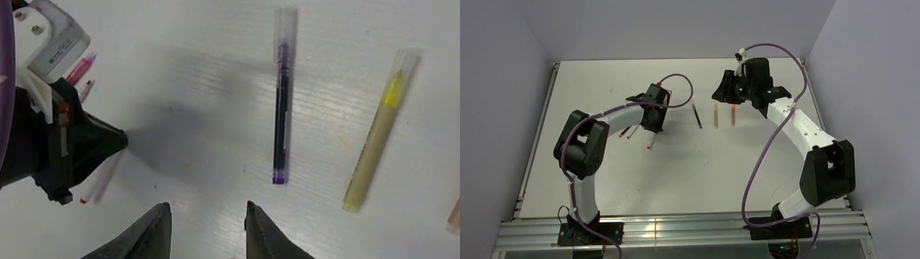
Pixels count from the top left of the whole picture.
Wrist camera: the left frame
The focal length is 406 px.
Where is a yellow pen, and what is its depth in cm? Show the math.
Position in the image: (378, 134)
Opposite edges: (347, 211), (411, 49)
Span in pixels = √((411 − 347)² + (211 − 49)²) = 174 px
True span ≈ 12.3 cm
Distance from the camera = focal length × true span / span in pixels = 406 × 12.3 / 174 = 28.7 cm
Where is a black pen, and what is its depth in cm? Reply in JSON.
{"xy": [280, 103], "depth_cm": 32.4}
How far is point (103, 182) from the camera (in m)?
0.430
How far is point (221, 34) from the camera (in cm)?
35.7
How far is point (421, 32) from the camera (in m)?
0.277
